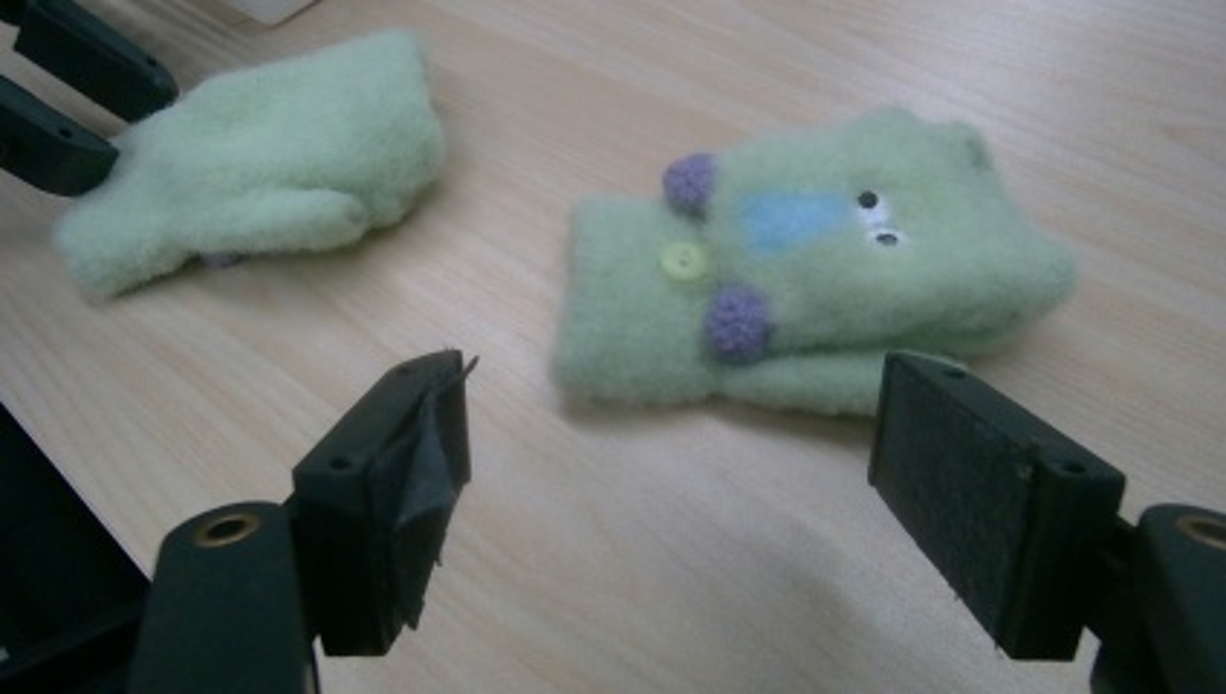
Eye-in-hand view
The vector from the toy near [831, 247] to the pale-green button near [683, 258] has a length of 3.3 cm.
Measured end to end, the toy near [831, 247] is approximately 10.6 cm.
